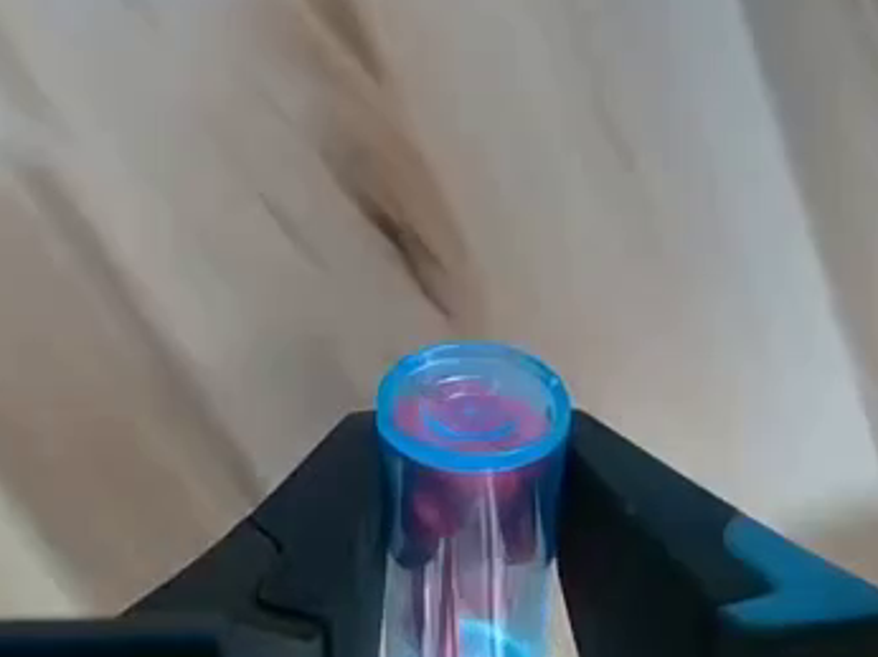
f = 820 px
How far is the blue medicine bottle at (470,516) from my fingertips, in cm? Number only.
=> 2.1
